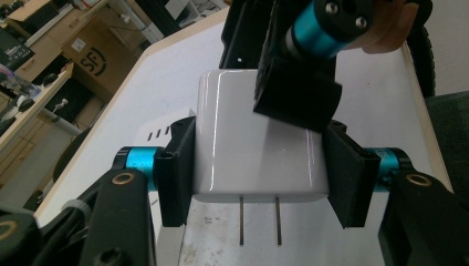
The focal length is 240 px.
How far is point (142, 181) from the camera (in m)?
0.069
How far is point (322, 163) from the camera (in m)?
0.087
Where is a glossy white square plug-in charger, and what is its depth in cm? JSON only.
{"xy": [259, 157], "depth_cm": 8.5}
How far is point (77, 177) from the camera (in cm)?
39.6
